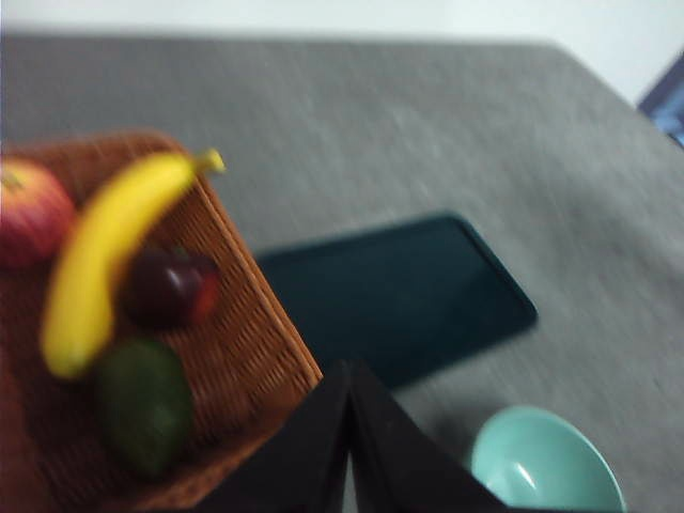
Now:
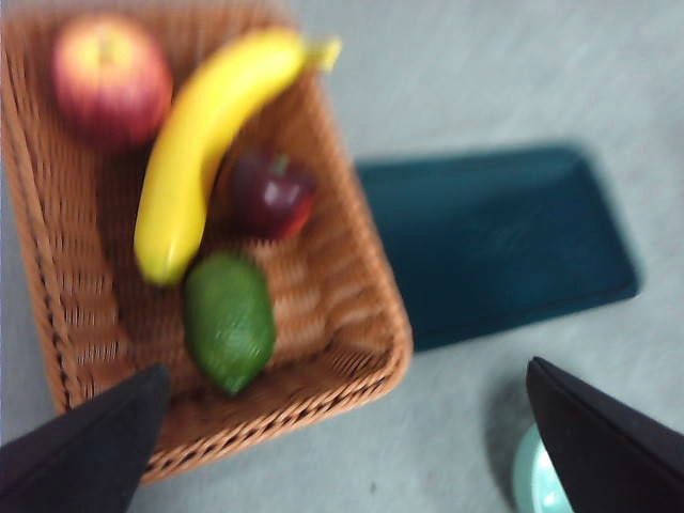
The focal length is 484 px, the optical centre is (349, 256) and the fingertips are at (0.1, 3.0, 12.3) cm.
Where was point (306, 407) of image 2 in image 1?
[226, 464]
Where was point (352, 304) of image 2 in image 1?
[268, 370]
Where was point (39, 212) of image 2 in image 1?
out of view
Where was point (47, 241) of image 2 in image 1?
out of view
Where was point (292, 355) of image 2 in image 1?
[217, 432]
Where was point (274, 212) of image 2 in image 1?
[179, 297]
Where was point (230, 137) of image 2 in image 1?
[133, 242]
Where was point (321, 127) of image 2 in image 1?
[215, 221]
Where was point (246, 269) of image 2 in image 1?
[157, 350]
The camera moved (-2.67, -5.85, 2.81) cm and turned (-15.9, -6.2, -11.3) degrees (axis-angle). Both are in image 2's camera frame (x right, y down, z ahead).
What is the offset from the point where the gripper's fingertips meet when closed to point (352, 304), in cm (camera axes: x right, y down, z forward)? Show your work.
Match in image 1: (268, 370)
Lens distortion: small
Without the rotation = (268, 370) rotated by (15.9, 6.2, 11.3) degrees = (315, 221)
Disparity in y = 221 - 304 = -83 px
Pixels from centre = 221 - 256 = -35 px
Depth = (focal length * move down - pixels from centre * move ahead) / disparity = (484 * (-5.85) - (-35) * 2.81) / (-83) = (-2831.4 - (-98.35)) / (-83) = -2733.05 / (-83) = 32.9 cm
Right of the camera = (x - centre x) * depth / focal length = (352 - 349) * 32.9 / 484 = 0.2 cm
Down from the camera = (y - centre y) * depth / focal length = (304 - 256) * 32.9 / 484 = 3.3 cm
Offset = (right, down, depth) - fingertips = (0.2, 3.3, 32.9) - (0.1, 3.0, 12.3) = (0.1, 0.3, 20.6) cm
Between the fingers? no
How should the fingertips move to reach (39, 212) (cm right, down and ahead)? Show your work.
Match in image 1: out of view, so can't triangulate
Depth ~ 26.6 cm
Right of the camera = (x - centre x) * depth / focal length = (39 - 349) * 26.6 / 484 = -17.0 cm
Down from the camera = (y - centre y) * depth / focal length = (212 - 256) * 26.6 / 484 = -2.4 cm
Offset = (right, down, depth) - fingertips = (-17.0, -2.4, 26.6) - (0.1, 3.0, 12.3) = (-17.1, -5.4, 14.3) cm
Between the fingers? no
